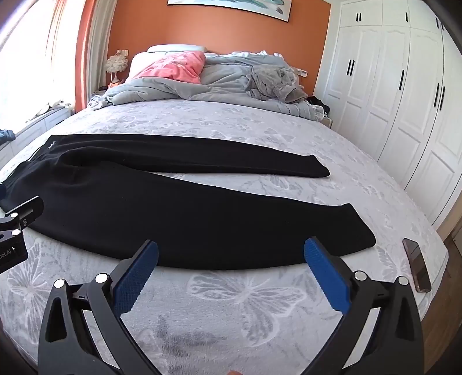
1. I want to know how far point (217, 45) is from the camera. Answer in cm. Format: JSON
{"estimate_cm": 150}
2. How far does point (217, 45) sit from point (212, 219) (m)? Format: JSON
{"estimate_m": 2.03}
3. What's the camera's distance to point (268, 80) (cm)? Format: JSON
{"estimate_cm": 113}
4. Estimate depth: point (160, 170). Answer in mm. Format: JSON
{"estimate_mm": 340}
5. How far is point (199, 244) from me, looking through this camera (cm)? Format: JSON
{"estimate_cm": 22}
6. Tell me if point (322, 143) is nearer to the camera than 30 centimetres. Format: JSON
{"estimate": false}
